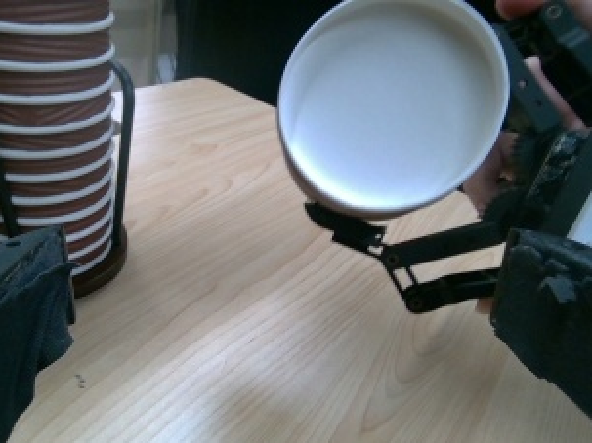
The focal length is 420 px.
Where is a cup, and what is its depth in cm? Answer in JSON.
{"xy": [395, 92], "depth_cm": 12.1}
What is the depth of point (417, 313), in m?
0.19
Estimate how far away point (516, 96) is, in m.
0.17
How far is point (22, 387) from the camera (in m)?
0.07
